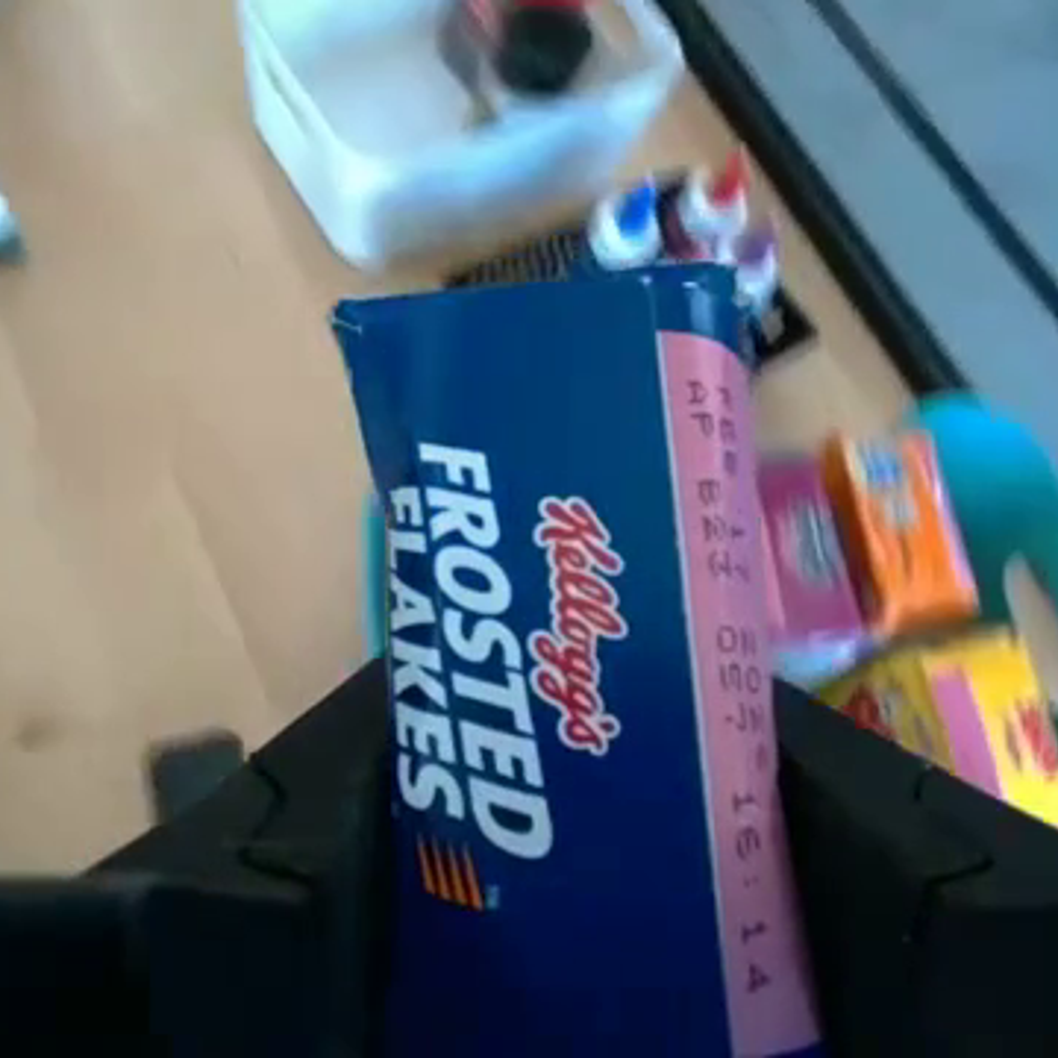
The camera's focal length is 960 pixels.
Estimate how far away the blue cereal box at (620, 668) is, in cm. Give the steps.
Real size ≈ 3.0 cm
Edge pixels: (393, 684), (771, 658)
Size in the image = √((771 - 393)² + (684 - 658)²) = 379 px
Distance from the camera = focal length × real size / size in the image = 960 × 3.0 / 379 = 7.6 cm
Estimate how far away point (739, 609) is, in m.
0.073
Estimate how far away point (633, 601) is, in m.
0.071
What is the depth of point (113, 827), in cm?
36.7
